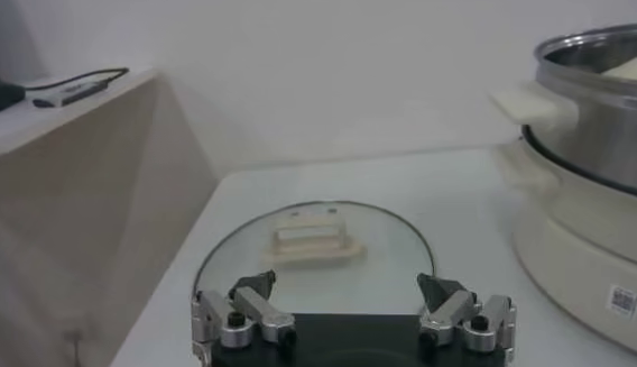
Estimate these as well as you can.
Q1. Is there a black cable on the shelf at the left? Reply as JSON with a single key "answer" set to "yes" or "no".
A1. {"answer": "yes"}

Q2. How far is the surface at x=21, y=112 from where the picture was taken?
A2. 43.3 cm

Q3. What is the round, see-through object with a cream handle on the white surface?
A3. A glass lid

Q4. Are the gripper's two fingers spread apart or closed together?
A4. Spread apart

Q5. Now determine: the steamer at x=612, y=127 or the surface at x=571, y=37, which is farther from the camera?
A5. The surface at x=571, y=37

Q6. is the surface at x=165, y=5 further away than 110 cm from cam
A6. No

Q7. Relative to the surface at x=605, y=237, how far back does the spot at x=316, y=256 sit?
A7. 13.9 cm

